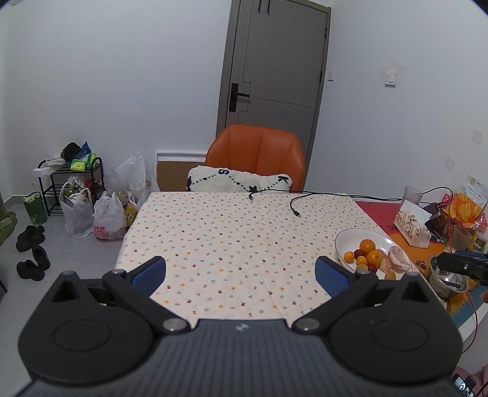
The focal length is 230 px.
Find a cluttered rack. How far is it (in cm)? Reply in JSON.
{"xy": [95, 185], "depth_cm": 158.9}
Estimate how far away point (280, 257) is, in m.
0.469
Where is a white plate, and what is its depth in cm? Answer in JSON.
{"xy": [348, 240], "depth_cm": 50.7}
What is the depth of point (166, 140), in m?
1.743
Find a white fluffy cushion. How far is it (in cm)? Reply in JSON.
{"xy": [204, 178], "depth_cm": 100.1}
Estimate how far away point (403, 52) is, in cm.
81.5
